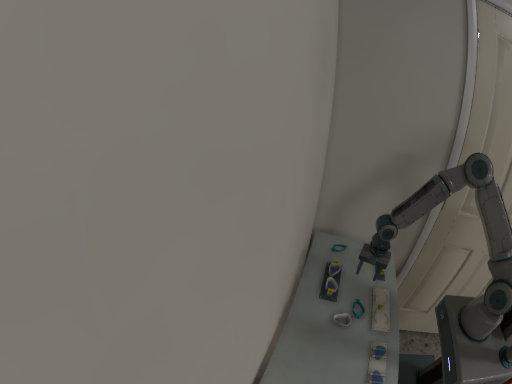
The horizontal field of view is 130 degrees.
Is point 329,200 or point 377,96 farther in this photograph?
point 329,200

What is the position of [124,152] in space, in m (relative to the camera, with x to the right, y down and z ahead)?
(-0.035, -0.011, 0.052)

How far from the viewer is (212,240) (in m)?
0.112

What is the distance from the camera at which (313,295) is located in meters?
0.744

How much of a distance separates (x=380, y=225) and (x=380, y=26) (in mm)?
740

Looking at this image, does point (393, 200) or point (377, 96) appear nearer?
point (377, 96)

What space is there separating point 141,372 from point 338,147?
95.5 cm

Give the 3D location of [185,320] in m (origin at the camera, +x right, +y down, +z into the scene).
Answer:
(-0.036, 0.066, 0.099)

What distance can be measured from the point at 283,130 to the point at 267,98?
0.058 meters

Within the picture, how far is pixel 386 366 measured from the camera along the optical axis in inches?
18.20

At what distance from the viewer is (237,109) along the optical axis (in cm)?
10.8

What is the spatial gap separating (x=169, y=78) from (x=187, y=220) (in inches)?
2.14

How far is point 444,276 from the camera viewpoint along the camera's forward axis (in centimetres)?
91.5

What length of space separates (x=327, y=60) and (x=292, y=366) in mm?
814

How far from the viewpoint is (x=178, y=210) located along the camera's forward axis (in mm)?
81

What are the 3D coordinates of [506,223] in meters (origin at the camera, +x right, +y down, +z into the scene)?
(0.686, 0.086, 0.336)

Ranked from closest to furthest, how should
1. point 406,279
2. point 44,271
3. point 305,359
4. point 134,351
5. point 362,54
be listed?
point 44,271 < point 134,351 < point 305,359 < point 362,54 < point 406,279

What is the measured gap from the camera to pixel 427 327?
43.18 inches

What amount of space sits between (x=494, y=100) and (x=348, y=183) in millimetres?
815

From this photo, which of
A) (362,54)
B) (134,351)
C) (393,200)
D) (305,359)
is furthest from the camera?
(393,200)

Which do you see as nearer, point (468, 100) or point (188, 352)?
point (188, 352)

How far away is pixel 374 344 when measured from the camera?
538mm

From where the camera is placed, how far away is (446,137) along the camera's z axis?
0.675m
